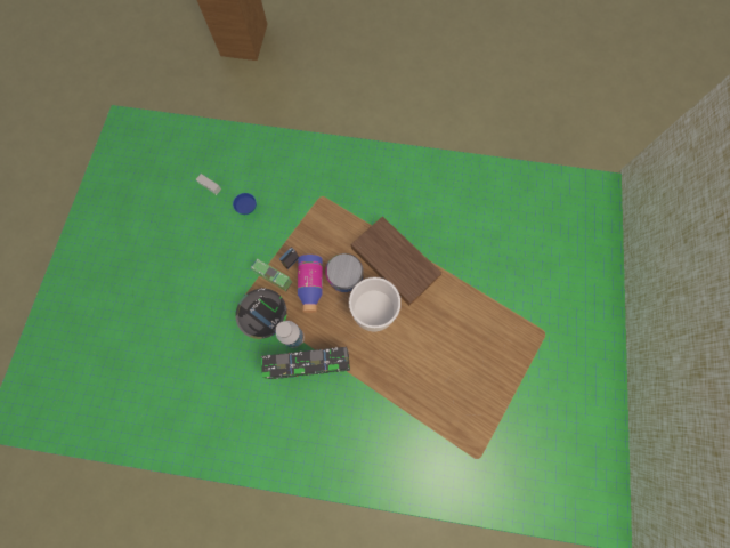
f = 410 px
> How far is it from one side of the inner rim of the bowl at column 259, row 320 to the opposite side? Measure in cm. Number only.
10
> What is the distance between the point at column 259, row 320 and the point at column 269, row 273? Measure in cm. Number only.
11
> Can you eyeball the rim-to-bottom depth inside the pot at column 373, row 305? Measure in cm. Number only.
8
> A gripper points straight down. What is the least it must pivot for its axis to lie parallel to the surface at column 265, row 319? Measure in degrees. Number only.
88
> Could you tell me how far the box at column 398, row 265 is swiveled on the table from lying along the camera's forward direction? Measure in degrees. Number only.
44
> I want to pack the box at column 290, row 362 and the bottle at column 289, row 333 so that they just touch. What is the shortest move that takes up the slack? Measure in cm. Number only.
2
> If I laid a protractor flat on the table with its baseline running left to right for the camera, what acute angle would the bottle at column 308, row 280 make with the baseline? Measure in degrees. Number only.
88
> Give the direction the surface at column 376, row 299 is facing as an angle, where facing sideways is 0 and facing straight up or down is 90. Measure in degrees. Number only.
90
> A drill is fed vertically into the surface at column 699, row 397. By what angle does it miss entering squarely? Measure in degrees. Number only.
90
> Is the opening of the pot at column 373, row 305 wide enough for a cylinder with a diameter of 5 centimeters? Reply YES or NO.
YES.
